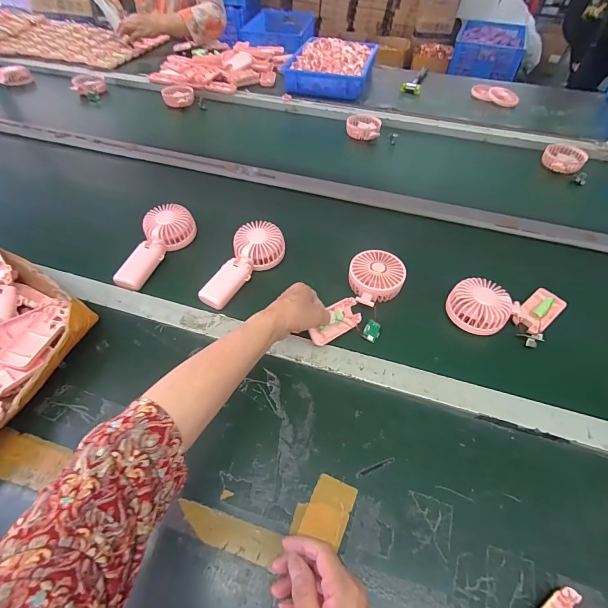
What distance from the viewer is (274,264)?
603 mm

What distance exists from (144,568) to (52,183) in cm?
179.9

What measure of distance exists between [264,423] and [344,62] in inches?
46.88

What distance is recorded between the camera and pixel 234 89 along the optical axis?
3.642ft

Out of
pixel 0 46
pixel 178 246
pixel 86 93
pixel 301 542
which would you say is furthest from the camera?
pixel 0 46

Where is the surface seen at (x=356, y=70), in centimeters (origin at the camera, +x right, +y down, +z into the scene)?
(16.3, -72.6, 107.4)

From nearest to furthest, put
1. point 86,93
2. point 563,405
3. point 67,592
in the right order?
1. point 67,592
2. point 563,405
3. point 86,93

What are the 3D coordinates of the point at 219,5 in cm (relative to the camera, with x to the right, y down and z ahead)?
(-33.1, -116.1, 134.3)

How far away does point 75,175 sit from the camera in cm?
161.9

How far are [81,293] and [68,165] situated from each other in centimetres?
140.1

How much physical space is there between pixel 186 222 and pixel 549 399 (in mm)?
628

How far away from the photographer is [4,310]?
478 millimetres

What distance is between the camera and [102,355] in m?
0.493

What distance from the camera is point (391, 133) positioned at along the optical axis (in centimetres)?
92.6

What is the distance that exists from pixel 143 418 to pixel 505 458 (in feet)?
1.331

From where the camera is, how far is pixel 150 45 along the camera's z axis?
1.396 meters

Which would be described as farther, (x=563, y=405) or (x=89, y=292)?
(x=89, y=292)

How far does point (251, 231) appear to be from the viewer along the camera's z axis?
23.66 inches

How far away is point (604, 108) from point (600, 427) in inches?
48.44

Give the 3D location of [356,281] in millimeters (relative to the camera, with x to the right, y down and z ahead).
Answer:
(83, -35, 543)

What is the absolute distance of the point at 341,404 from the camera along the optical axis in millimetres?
451

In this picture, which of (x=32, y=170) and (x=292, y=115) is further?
(x=32, y=170)
